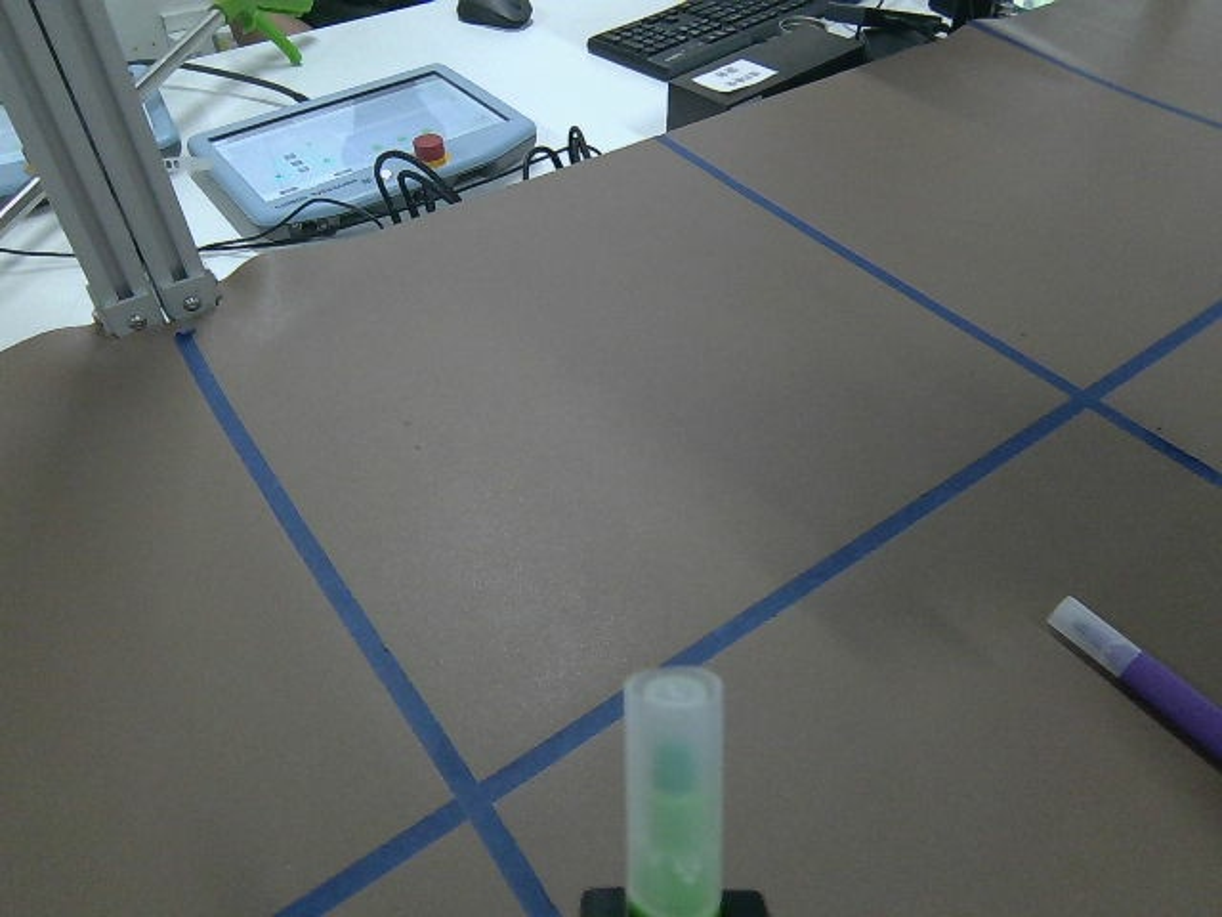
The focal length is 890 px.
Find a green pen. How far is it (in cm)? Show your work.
Location: (673, 705)
Edge pixels: (627, 791), (720, 791)
Span in the image = 720 - 627 = 93 px
True span ≈ 1.6 cm
Distance from the camera = focal length · true span / span in the image = 890 · 1.6 / 93 = 15.3 cm
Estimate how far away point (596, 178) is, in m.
0.679
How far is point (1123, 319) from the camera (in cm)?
55.5
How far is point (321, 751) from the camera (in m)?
0.355
